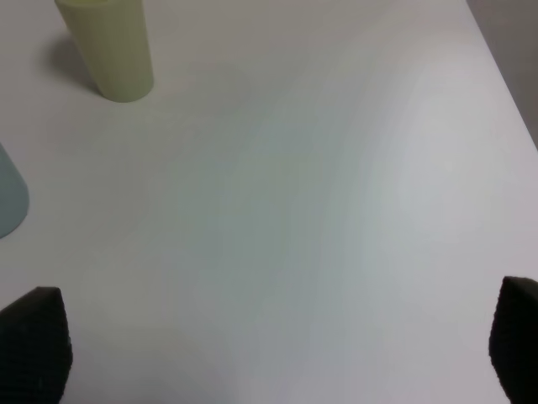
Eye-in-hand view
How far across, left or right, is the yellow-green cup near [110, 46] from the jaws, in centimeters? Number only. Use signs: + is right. -12.3
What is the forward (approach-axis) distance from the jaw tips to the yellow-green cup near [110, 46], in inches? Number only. 13.5
